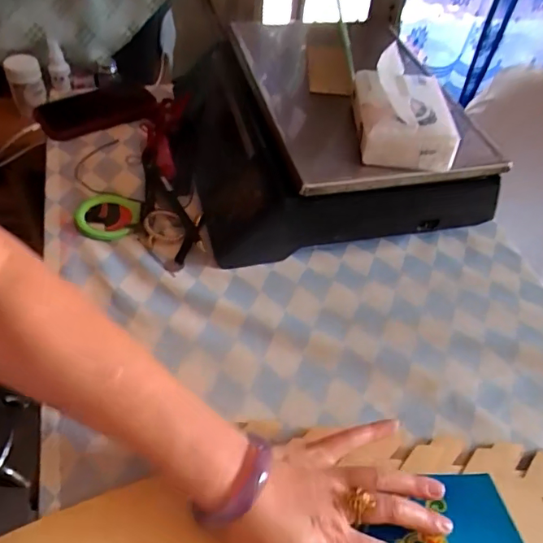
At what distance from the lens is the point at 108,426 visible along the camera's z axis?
0.326 metres

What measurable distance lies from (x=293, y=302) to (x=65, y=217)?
0.275 metres

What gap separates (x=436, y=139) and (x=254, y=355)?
10.42 inches

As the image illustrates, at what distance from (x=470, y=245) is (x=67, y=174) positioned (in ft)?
1.622

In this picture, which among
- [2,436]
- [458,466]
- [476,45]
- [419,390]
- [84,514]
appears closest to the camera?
[84,514]

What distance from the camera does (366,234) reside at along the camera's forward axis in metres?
0.566

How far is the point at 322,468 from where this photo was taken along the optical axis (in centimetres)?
37.1

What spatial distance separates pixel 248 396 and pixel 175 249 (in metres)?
0.189

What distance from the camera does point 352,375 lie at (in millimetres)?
472

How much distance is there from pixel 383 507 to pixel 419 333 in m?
0.192

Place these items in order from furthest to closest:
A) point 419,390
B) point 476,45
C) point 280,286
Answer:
point 476,45, point 280,286, point 419,390

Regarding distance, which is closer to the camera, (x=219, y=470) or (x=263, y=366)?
(x=219, y=470)

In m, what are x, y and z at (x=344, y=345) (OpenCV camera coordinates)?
(0.069, 0.071, 0.488)

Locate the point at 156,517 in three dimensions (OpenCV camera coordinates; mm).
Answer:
(-80, 171, 356)

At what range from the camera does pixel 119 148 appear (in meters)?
0.679

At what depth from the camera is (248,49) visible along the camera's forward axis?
0.754 meters

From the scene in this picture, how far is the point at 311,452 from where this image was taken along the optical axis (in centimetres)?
37.9

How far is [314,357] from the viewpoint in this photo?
0.478 m

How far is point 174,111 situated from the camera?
2.346 feet

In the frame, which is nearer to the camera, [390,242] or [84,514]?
[84,514]

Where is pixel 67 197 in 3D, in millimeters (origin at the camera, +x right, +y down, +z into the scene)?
(-245, -89, 611)

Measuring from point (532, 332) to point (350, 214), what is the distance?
0.223 m

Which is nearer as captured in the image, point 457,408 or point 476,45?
point 457,408
